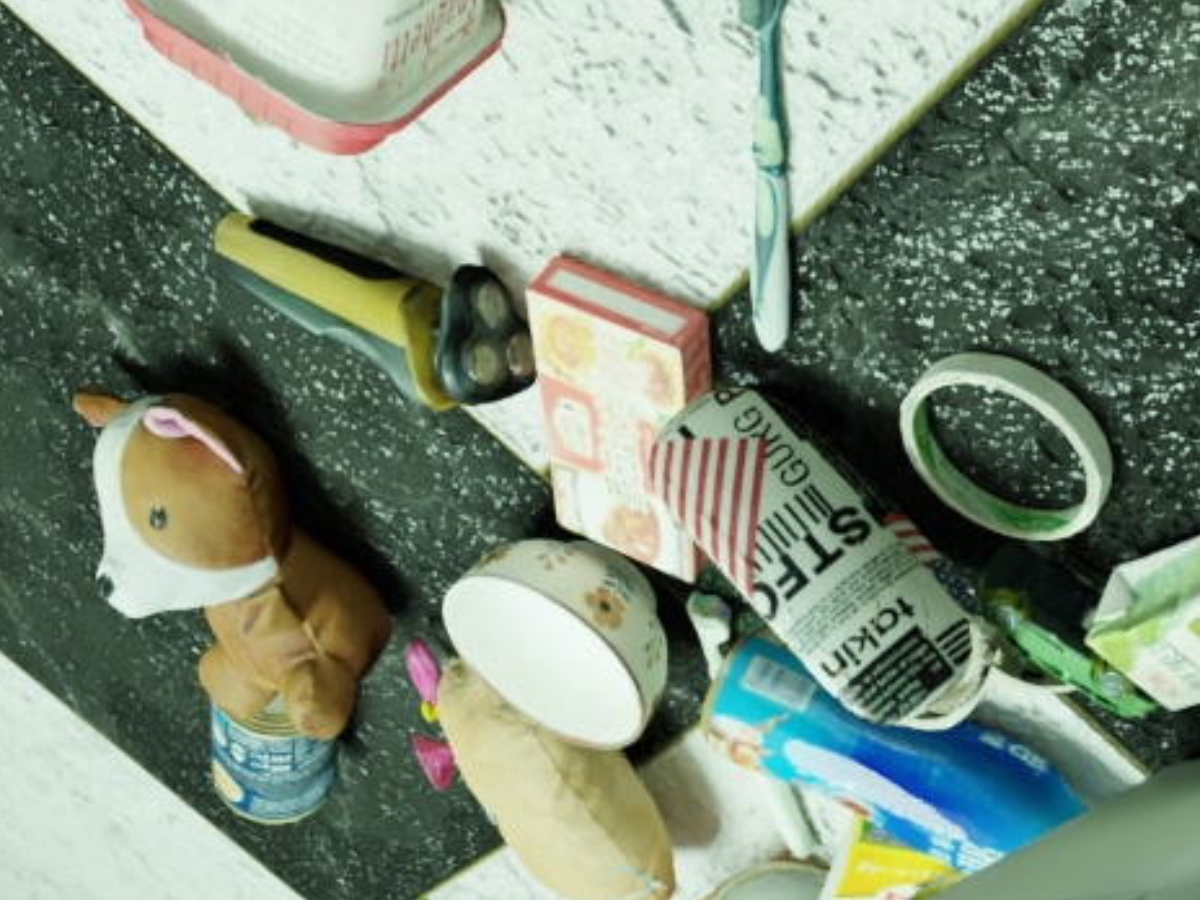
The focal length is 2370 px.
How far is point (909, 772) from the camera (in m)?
1.046
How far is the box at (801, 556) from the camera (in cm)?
97.4
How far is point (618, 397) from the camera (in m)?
1.016
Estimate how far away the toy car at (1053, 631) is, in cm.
95.7
